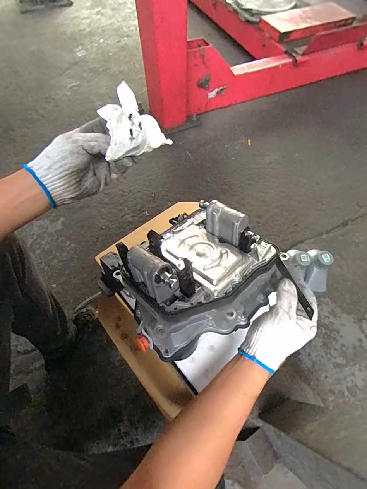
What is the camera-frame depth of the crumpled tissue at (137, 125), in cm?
33.4
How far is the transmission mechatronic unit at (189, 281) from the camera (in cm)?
37.0
